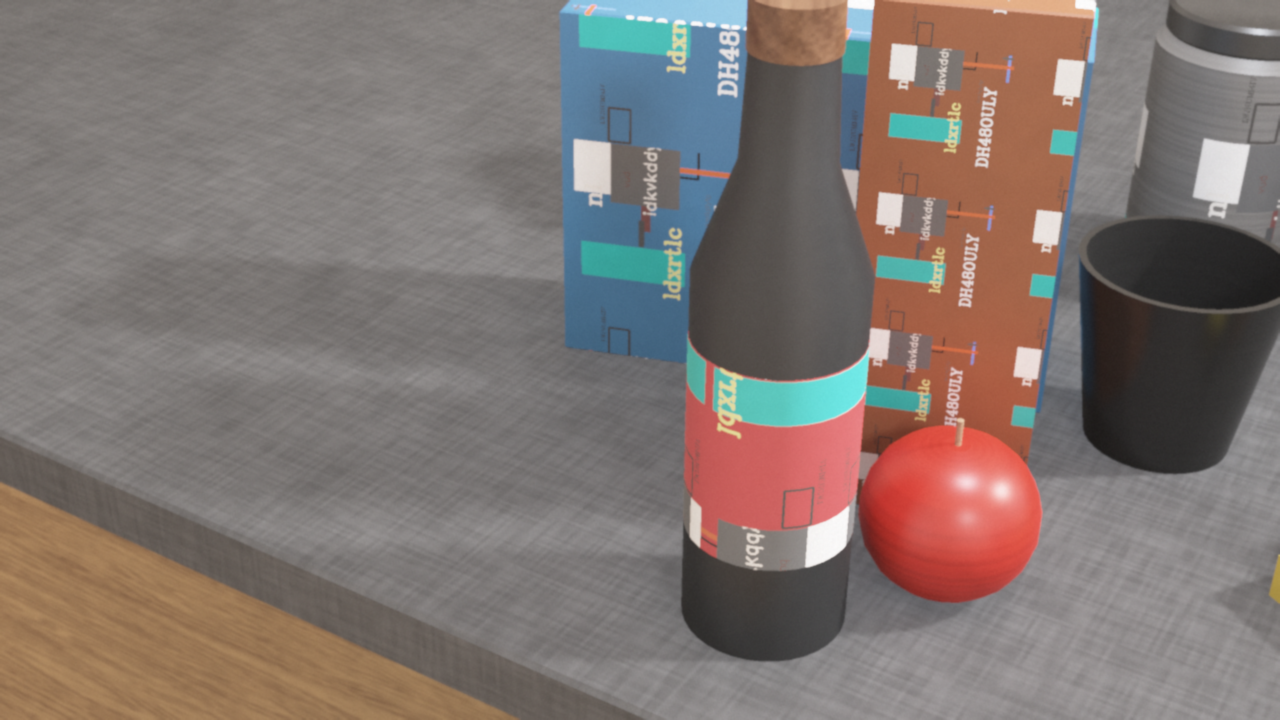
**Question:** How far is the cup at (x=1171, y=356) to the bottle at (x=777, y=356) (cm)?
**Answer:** 20.8

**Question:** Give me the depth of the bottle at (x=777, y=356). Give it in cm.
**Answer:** 52.6

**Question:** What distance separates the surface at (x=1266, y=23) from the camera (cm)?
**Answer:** 76.8

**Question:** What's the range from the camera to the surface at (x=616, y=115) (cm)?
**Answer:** 71.1

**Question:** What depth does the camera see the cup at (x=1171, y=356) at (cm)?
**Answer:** 65.4

